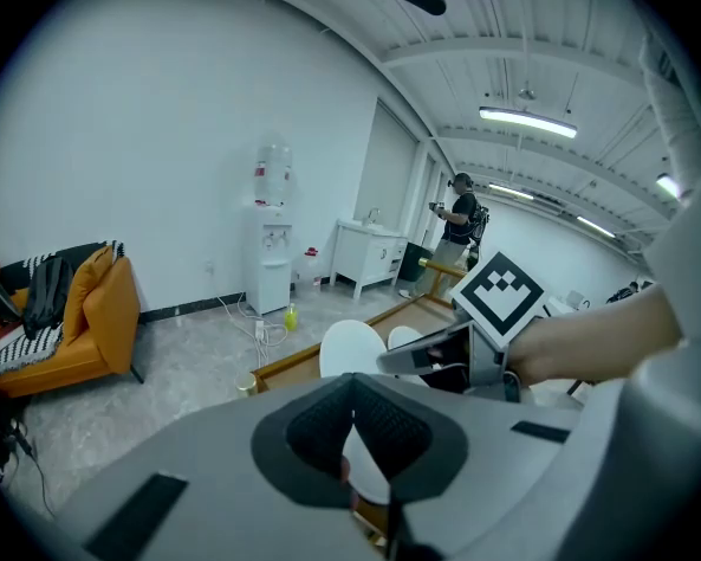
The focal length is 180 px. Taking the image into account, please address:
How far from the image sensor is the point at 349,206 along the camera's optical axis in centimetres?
201.5

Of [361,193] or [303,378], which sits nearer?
[303,378]

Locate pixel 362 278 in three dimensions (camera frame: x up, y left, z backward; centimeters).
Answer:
(1.9, -12.9, -193.6)

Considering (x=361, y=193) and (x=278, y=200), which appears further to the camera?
(x=361, y=193)

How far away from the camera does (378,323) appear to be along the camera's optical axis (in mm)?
416

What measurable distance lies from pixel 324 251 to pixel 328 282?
1.406 feet

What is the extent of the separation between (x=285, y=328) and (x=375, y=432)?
1.354m

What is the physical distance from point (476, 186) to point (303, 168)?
530.2 centimetres

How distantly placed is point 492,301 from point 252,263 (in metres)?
1.433

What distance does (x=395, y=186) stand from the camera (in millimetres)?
2749

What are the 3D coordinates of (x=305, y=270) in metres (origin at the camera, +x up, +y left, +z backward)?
(0.098, 0.435, -1.692)

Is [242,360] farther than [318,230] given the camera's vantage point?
No

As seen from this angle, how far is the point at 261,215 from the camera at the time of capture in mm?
1093

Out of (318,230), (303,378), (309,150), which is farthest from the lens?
(318,230)

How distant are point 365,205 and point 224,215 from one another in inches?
70.12

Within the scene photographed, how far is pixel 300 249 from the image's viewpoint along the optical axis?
1.738m

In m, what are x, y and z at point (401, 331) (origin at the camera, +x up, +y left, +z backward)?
(-0.115, -0.114, -0.382)

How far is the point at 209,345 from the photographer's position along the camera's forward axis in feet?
3.116

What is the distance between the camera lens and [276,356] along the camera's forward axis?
3.361ft

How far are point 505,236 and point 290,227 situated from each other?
223.79 inches

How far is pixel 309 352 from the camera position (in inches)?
10.68

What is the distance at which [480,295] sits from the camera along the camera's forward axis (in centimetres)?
13.1

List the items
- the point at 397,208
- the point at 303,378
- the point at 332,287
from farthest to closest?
1. the point at 397,208
2. the point at 332,287
3. the point at 303,378
